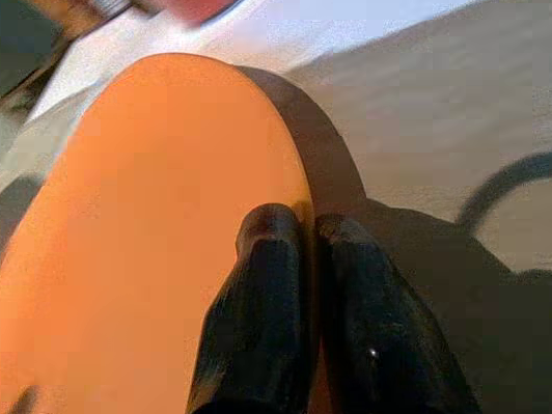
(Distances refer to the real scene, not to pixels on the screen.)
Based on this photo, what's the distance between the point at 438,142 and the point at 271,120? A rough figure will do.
5cm
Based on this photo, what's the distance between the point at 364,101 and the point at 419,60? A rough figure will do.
2cm
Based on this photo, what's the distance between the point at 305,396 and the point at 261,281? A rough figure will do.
2cm
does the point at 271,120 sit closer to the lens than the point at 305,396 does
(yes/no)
no
